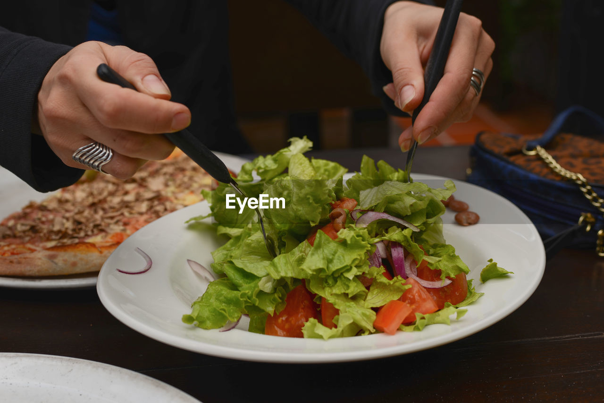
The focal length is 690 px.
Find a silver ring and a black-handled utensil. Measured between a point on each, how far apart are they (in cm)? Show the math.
Silver ring: at (94, 155), depth: about 43.3 cm
Black-handled utensil: at (192, 150), depth: about 40.3 cm
Gap in the image plane: about 6.7 cm
Depth gap = 43.3 - 40.3 = 3.0 cm
Straight-line distance = sqrt(gap in the image plane^2 + depth gap^2) = sqrt(6.7^2 + 3.0^2) = 7.3 cm
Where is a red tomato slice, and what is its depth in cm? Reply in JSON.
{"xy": [292, 314], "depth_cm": 41.8}
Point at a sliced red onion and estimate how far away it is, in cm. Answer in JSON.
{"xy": [381, 216], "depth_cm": 44.3}
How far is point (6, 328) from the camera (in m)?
0.48
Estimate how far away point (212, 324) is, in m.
0.40
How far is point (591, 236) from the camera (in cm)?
55.3
